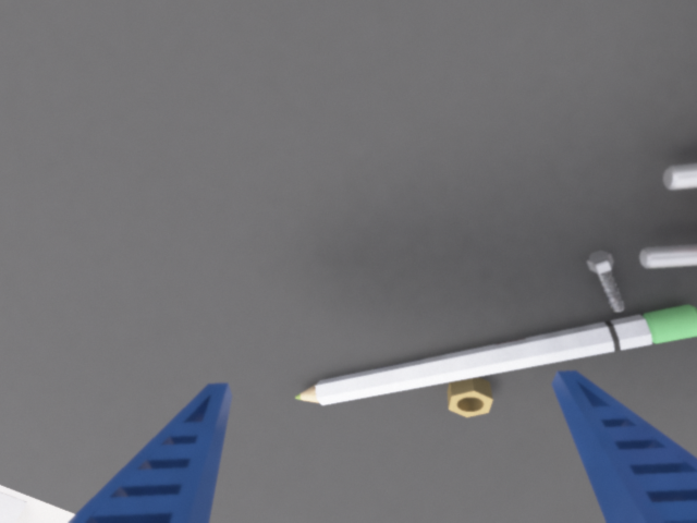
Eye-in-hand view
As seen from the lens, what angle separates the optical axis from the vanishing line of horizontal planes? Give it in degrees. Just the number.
50
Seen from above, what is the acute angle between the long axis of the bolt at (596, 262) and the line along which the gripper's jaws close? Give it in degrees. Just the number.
57
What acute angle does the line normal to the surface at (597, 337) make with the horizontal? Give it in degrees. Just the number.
30
